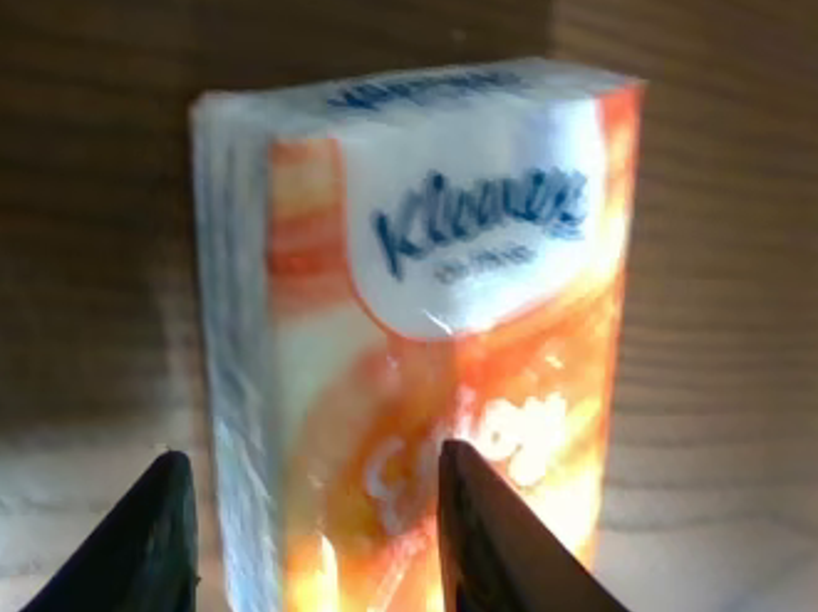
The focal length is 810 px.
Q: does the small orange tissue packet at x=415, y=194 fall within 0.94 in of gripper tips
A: nope
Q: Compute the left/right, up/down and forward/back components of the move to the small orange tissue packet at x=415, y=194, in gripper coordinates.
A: 0.5 in to the right, then 1.5 in up, then 0.3 in forward
